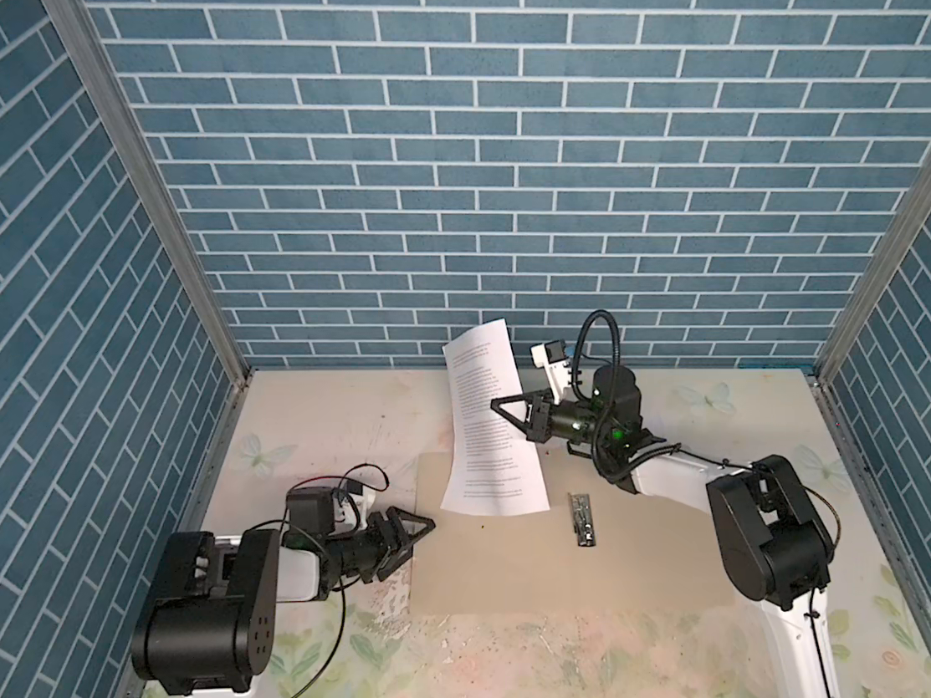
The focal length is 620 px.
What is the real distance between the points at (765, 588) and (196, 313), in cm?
104.5
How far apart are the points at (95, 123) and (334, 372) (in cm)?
55.7
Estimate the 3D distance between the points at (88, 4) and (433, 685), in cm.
99.7
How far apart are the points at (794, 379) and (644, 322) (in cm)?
34.0
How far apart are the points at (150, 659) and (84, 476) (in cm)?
45.7
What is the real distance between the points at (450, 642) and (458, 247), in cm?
64.4
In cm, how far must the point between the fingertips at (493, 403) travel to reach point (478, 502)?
17.8
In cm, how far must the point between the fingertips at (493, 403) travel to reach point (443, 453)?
20.7
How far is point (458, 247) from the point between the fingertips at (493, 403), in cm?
30.3
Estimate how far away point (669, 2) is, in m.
0.78
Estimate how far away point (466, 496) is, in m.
1.04
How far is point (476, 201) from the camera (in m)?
1.00
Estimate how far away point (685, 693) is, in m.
0.85
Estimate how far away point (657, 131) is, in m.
0.92
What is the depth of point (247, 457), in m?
1.10
